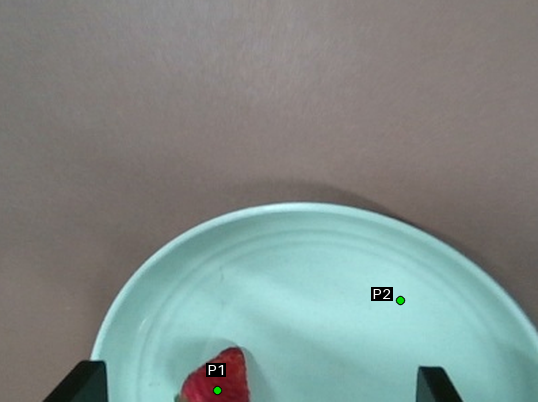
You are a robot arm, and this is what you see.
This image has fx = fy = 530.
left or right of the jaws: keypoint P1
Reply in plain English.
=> Keypoint P1 is positioned to the gripper's left.
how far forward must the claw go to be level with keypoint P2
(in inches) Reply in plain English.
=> Along the gripper's pointing direction, keypoint P2 lies ahead of the fingertips by 2.2 inches.
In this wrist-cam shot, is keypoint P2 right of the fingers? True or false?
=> True
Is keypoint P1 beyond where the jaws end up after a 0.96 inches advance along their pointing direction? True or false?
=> True
